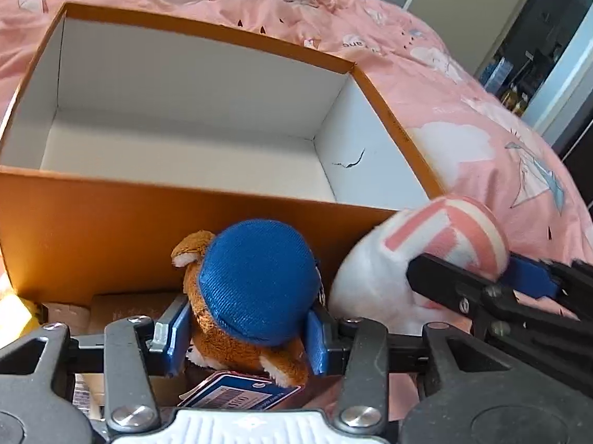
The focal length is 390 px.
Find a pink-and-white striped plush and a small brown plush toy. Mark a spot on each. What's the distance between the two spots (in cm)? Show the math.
Pink-and-white striped plush: pixel (453, 227), depth ≈ 16.3 cm
Small brown plush toy: pixel (230, 326), depth ≈ 12.4 cm
Offset across the image ≈ 10.5 cm
Depth offset = 16.3 - 12.4 = 3.9 cm
Distance = √(offset across the image² + depth offset²) = √(10.5² + 3.9²) = 11.2 cm
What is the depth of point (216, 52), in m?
0.340
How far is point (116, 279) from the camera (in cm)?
21.7
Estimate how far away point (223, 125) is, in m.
0.414
